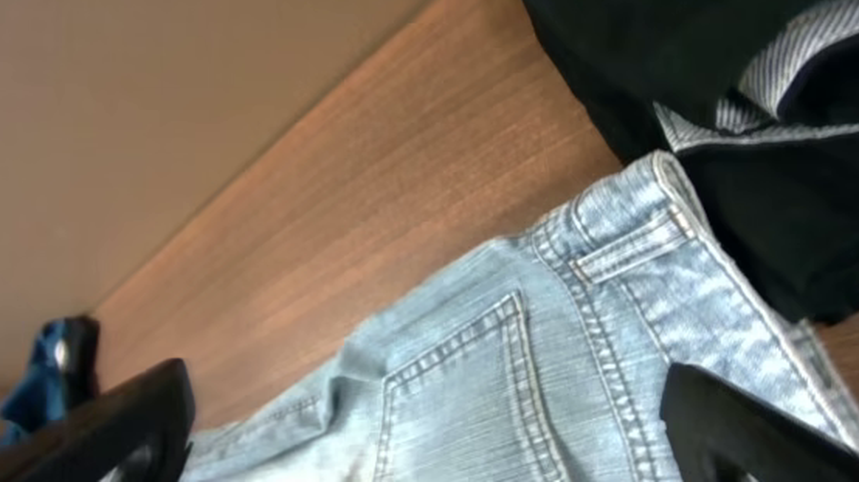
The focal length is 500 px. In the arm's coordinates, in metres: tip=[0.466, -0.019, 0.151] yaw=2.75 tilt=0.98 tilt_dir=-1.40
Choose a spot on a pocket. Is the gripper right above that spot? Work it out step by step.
Pocket: at (465, 426)
Spot straight below the gripper: (673, 385)
Offset right in the picture ~ -0.101 m
Offset up in the picture ~ -0.020 m
Picture right, in the arm's axes = (cos(yaw), sin(yaw)) = (cos(2.75), sin(2.75)) = (-0.924, 0.382)
Picture up, in the arm's axes = (-sin(yaw), cos(yaw)) = (-0.382, -0.924)
Move = offset right * picture right + offset up * picture up = -0.101 * (-0.924, 0.382) + (-0.020) * (-0.382, -0.924) = (0.101, -0.020) m
New position = tip + move = (0.466, -0.019) + (0.101, -0.020) = (0.567, -0.039) m
Length of the move = sqrt(0.101**2 + (-0.020)**2) = 0.103 m
Lined up (within 0.02 m)? 0.103 >= 0.02, so no
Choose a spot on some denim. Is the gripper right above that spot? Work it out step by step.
Denim: at (493, 383)
Spot straight below the gripper: (673, 385)
Offset right in the picture ~ -0.082 m
Offset up in the picture ~ 0.001 m
Picture right, in the arm's axes = (cos(yaw), sin(yaw)) = (cos(2.75), sin(2.75)) = (-0.924, 0.382)
Picture up, in the arm's axes = (-sin(yaw), cos(yaw)) = (-0.382, -0.924)
Move = offset right * picture right + offset up * picture up = -0.082 * (-0.924, 0.382) + 0.001 * (-0.382, -0.924) = (0.075, -0.032) m
New position = tip + move = (0.466, -0.019) + (0.075, -0.032) = (0.541, -0.051) m
Length of the move = sqrt(0.075**2 + (-0.032)**2) = 0.082 m
Lined up (within 0.02 m)? 0.082 >= 0.02, so no
